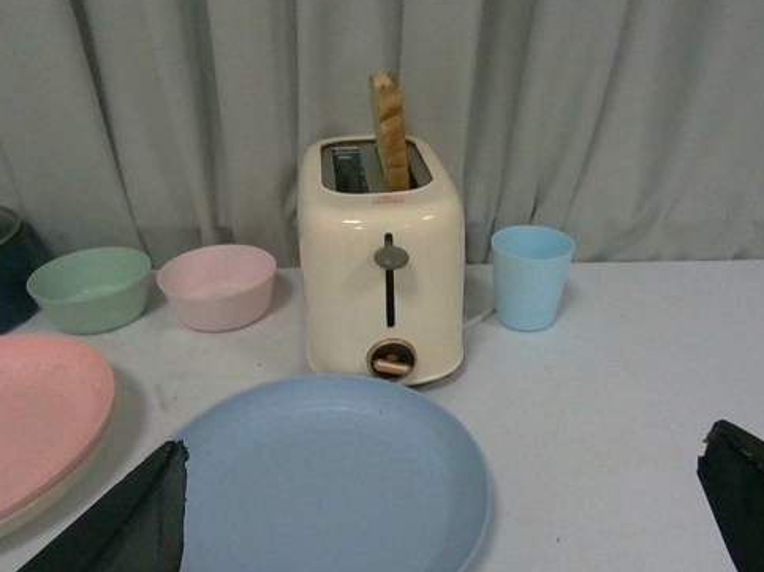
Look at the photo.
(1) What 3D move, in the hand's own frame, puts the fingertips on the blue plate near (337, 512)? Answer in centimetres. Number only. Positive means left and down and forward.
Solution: (2.8, 25.6, 21.2)
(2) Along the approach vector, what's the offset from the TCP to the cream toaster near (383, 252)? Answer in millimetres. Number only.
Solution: 326
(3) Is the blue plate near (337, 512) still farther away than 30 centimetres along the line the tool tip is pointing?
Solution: no
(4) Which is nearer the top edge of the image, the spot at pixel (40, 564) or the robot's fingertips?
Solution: the robot's fingertips
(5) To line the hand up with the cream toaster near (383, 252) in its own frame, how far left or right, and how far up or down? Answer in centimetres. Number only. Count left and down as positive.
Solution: (-0.2, 12.1)
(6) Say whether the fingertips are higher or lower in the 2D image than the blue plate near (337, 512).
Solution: higher
